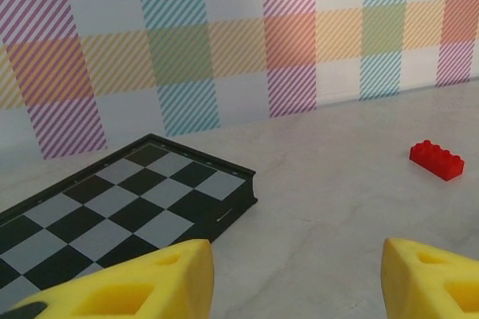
| required jaw opening for the small red toy block | 3.4 cm. |
